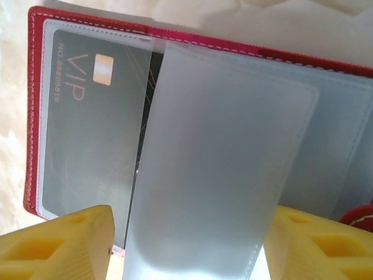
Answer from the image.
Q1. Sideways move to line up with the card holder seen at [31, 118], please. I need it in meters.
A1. Probably 0.075m left.

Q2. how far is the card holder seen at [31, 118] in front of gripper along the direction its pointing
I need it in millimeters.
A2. 50mm along the approach axis.

